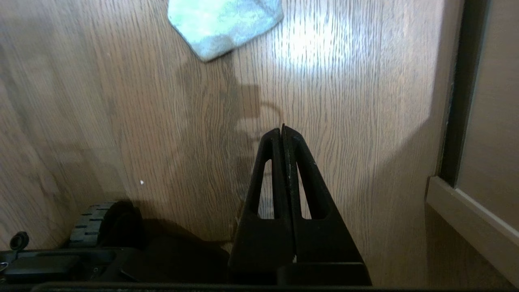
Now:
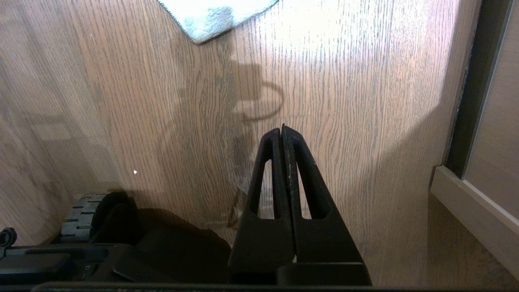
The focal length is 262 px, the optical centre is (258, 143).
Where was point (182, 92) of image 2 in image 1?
[189, 106]
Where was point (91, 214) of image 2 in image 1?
[99, 221]
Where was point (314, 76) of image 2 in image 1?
[312, 91]
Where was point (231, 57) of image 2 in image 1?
[235, 74]
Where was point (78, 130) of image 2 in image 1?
[90, 142]
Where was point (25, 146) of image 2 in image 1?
[39, 157]
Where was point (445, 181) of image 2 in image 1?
[439, 190]
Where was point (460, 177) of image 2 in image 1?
[452, 185]
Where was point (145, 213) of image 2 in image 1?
[150, 224]
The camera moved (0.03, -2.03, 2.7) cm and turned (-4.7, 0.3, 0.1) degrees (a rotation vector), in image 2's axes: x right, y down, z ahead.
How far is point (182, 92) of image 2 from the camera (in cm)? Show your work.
In image 1: (189, 106)
Lens distortion: small
Corrected for the turn = (189, 106) rotated by (4.7, -0.3, -0.1) degrees = (186, 84)
Disparity in y = 84 - 92 = -8 px, too small to triangulate
Depth by eye ~ 45.0 cm
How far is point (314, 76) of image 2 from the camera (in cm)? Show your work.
In image 1: (312, 91)
Lens distortion: small
Corrected for the turn = (312, 91) rotated by (4.7, -0.3, -0.1) degrees = (312, 68)
Disparity in y = 68 - 76 = -8 px, too small to triangulate
Depth by eye ~ 43.4 cm
